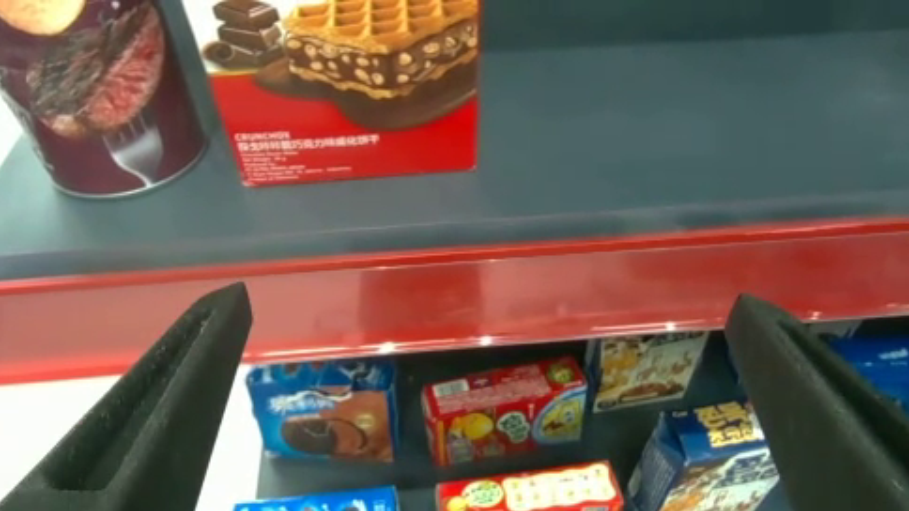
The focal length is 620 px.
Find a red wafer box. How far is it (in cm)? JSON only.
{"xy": [500, 412], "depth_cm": 46.7}
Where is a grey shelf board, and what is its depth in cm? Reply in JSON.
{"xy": [675, 134], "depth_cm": 23.9}
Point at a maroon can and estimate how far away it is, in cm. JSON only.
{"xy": [77, 59], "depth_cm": 18.6}
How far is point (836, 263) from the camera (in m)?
0.217
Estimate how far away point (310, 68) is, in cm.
19.0
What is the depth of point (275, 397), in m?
0.462
